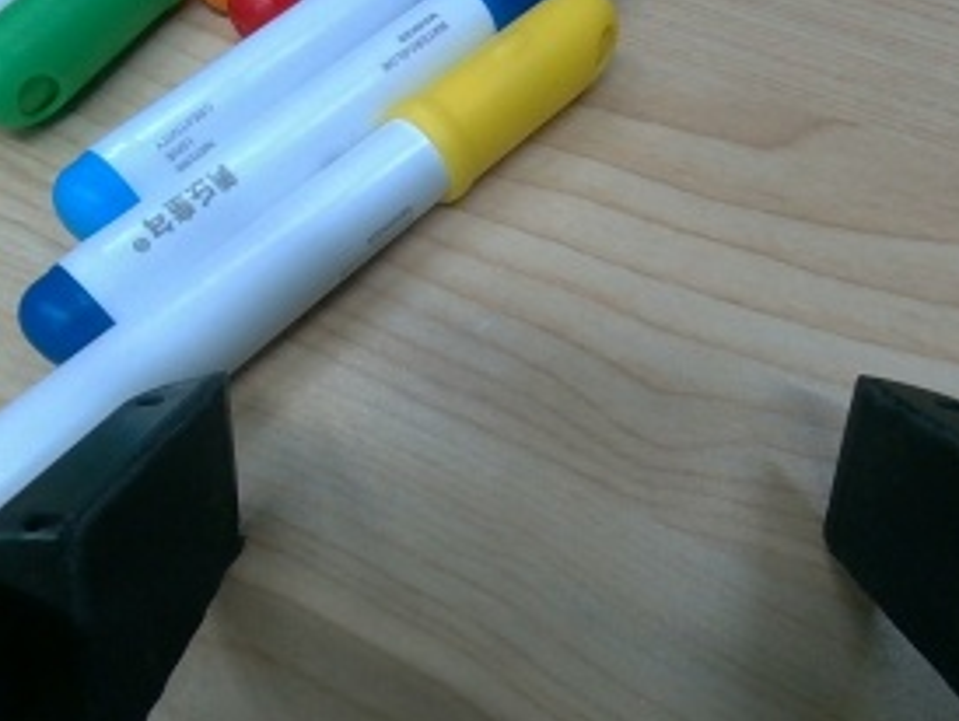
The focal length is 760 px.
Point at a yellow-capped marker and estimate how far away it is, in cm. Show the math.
Position in the image: (260, 278)
Opposite edges: (218, 251), (279, 331)
Size in pixels = √((279 − 218)² + (331 − 251)²) = 101 px
Actual size ≈ 1.4 cm
Distance from the camera = focal length × actual size / size in pixels = 760 × 1.4 / 101 = 10.5 cm
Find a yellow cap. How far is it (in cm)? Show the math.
Position in the image: (481, 110)
Opposite edges: (488, 44), (543, 121)
Size in pixels = √((543 − 488)² + (121 − 44)²) = 95 px
Actual size ≈ 1.5 cm
Distance from the camera = focal length × actual size / size in pixels = 760 × 1.5 / 95 = 12.0 cm
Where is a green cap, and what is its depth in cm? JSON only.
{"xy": [75, 22], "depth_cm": 13.1}
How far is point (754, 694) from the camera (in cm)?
9.3
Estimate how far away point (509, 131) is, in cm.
12.3
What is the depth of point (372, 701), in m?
0.093
